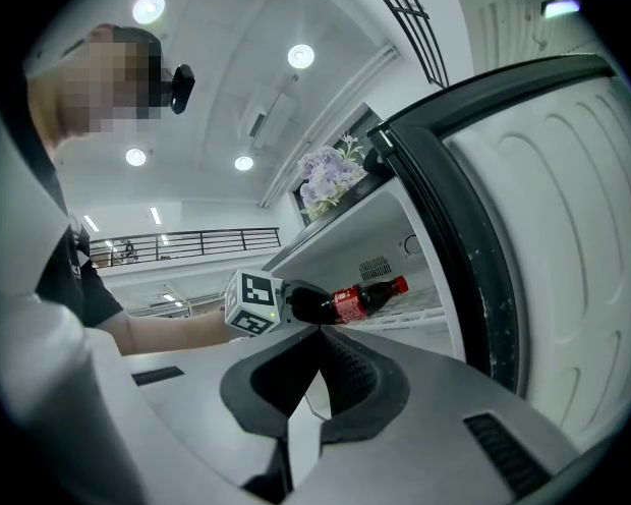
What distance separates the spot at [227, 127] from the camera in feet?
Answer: 8.7
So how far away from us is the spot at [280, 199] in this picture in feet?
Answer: 16.5
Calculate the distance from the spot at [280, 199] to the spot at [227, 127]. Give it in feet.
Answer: 8.9
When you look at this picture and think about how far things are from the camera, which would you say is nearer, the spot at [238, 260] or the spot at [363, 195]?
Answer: spot at [363, 195]
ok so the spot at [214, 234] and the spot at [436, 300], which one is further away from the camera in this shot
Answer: spot at [214, 234]
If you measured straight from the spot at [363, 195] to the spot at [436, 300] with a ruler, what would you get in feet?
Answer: 0.6
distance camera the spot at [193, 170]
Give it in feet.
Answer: 10.6
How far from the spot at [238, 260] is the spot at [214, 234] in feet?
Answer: 3.4
